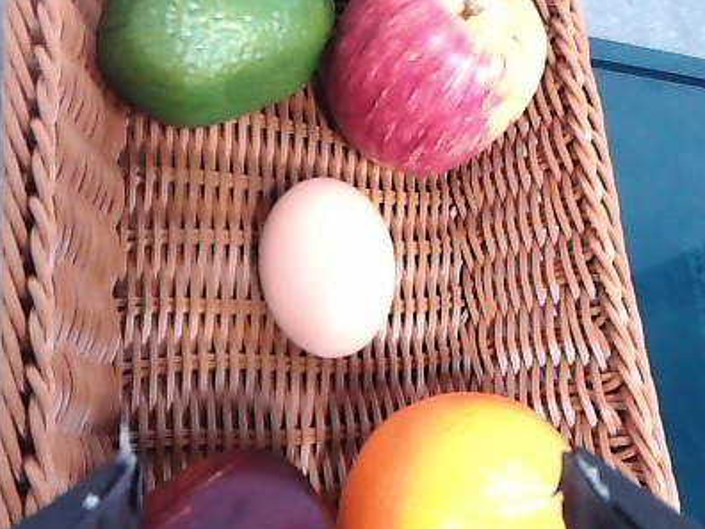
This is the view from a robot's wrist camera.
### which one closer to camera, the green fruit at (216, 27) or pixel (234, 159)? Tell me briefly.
Going with the green fruit at (216, 27).

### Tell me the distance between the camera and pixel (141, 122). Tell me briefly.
It's 28.0cm away.

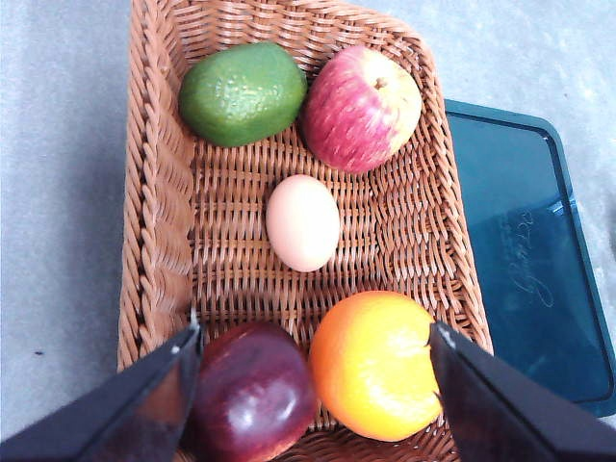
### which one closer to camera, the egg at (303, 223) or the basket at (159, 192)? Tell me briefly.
Going with the basket.

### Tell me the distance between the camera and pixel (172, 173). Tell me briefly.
It's 23.4cm away.

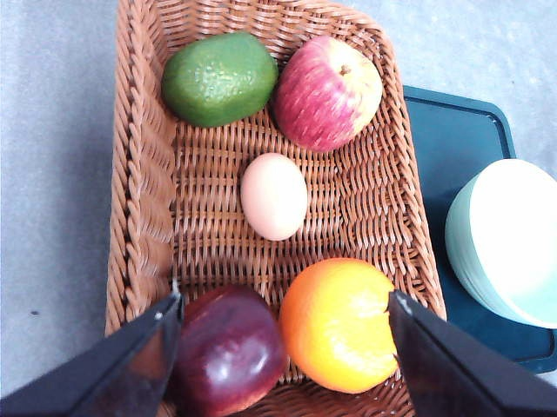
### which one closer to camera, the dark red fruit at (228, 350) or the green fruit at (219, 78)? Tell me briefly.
Going with the dark red fruit.

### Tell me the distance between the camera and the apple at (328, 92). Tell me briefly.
It's 25.3cm away.

